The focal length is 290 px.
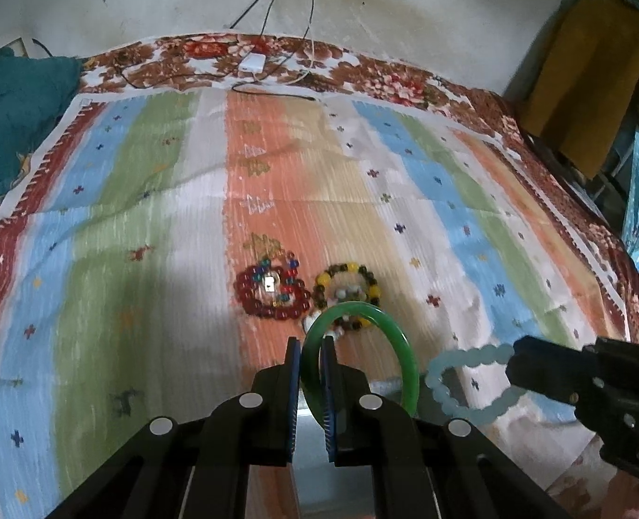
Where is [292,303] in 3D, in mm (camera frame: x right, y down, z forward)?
(-27, 43, 280)

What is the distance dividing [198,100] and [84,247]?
41.4 cm

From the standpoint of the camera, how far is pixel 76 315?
0.204 meters

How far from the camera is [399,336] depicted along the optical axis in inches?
5.02

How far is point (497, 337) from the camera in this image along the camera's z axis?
311 millimetres

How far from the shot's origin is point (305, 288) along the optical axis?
29.7 centimetres

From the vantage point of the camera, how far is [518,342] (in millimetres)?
118

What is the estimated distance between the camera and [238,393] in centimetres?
21.2

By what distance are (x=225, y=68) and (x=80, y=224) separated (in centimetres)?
61.5

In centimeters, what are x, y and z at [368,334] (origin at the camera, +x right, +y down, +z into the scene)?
(4.9, 7.5, 28.0)

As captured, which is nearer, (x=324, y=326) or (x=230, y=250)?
(x=324, y=326)

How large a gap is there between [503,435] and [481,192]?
0.499 metres

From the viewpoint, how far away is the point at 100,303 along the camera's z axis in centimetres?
22.1

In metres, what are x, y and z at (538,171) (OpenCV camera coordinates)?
(0.847, -0.353, 0.844)

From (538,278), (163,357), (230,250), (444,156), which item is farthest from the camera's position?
(444,156)

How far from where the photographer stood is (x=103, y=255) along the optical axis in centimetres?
25.3

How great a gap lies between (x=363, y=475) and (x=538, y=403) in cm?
24.7

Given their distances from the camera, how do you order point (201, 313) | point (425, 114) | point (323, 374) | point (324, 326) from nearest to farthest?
1. point (323, 374)
2. point (324, 326)
3. point (201, 313)
4. point (425, 114)

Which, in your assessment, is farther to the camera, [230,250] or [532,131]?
[532,131]

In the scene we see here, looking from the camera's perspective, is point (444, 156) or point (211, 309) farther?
point (444, 156)

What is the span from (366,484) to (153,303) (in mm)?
252

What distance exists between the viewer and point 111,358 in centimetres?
19.3

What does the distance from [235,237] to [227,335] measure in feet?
0.397
